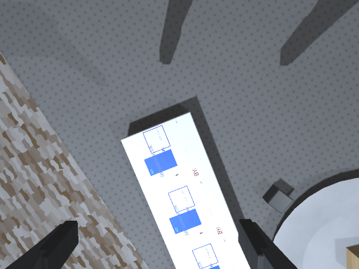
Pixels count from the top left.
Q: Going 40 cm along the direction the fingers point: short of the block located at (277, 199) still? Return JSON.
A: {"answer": false}
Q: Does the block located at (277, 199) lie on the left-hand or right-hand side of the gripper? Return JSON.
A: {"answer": "right"}
